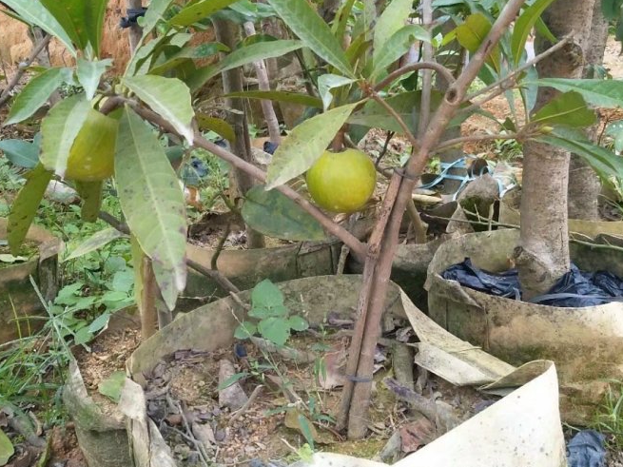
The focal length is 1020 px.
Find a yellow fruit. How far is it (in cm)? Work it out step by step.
Position in the image: (93, 148)
Edge pixels: (83, 180), (105, 115)
Span in pixels = √((105 - 83)² + (180 - 115)²) = 69 px
Physical span ≈ 8.1 cm
Depth = focal length · physical span / span in pixels = 1020 · 8.1 / 69 = 119.7 cm
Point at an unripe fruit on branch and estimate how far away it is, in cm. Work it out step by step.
Position in the image: (341, 181)
Edge pixels: (308, 188), (376, 172)
Span in pixels = √((376 - 308)² + (188 - 172)²) = 70 px
Physical span ≈ 8.6 cm
Depth = focal length · physical span / span in pixels = 1020 · 8.6 / 70 = 125.3 cm
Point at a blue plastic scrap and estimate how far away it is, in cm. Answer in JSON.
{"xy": [593, 466], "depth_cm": 166.5}
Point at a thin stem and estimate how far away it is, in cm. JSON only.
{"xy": [426, 0], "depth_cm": 132.5}
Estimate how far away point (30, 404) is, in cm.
191.7
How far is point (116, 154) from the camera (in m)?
1.219
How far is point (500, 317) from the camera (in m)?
1.675
